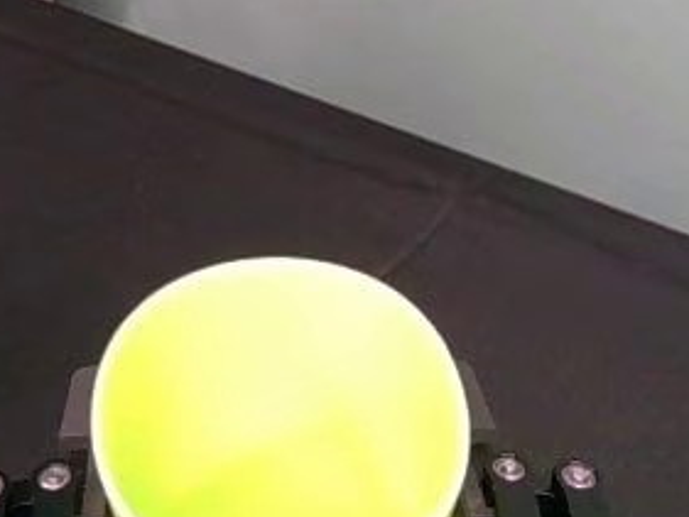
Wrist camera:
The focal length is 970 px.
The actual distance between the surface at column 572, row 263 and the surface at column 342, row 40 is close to 51 cm.
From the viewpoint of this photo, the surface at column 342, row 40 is 90 cm away.
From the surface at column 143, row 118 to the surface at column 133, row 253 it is 13 cm.
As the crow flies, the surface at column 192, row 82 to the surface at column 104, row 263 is 18 cm.
